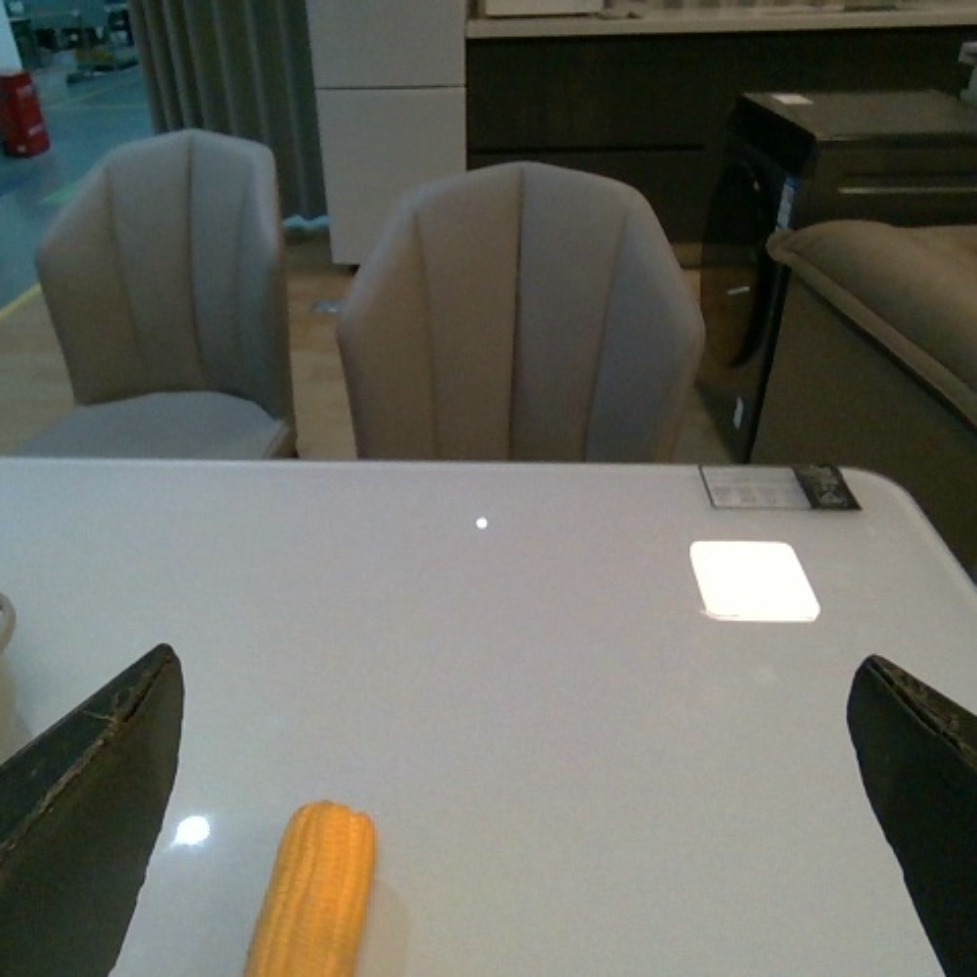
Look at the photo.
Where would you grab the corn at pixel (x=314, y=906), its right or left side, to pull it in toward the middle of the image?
Right.
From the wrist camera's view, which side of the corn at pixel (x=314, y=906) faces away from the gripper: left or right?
Left.
